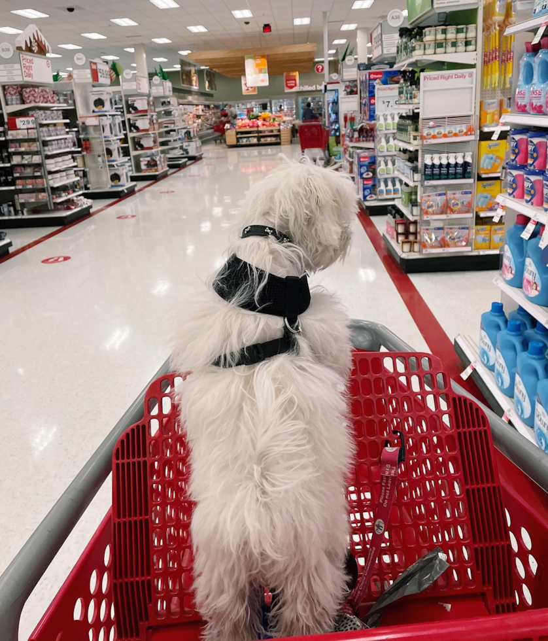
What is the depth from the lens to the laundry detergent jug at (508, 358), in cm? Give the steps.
Opposite edges: (514, 319), (503, 394)
True size across the view ≈ 36.3 cm
Size in pixels = sqrt((514 - 503)^2 + (394 - 319)^2) = 76 px
Focal length ≈ 520 px
Depth = focal length * true size / size in pixels = 520 * 36.3 / 76 = 248.4 cm
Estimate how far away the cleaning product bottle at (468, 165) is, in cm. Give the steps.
Opposite edges: (468, 152), (468, 178)
True size across the view ≈ 23.0 cm
Size in pixels = 178 - 152 = 26 px
Depth = focal length * true size / size in pixels = 520 * 23.0 / 26 = 460.0 cm
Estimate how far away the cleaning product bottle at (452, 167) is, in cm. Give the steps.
Opposite edges: (452, 153), (451, 179)
True size across the view ≈ 22.5 cm
Size in pixels = sqrt((452 - 451)^2 + (179 - 153)^2) = 26 px
Depth = focal length * true size / size in pixels = 520 * 22.5 / 26 = 450.0 cm
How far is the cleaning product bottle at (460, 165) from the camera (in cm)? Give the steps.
Opposite edges: (459, 152), (459, 178)
True size across the view ≈ 22.4 cm
Size in pixels = 178 - 152 = 26 px
Depth = focal length * true size / size in pixels = 520 * 22.4 / 26 = 448.0 cm
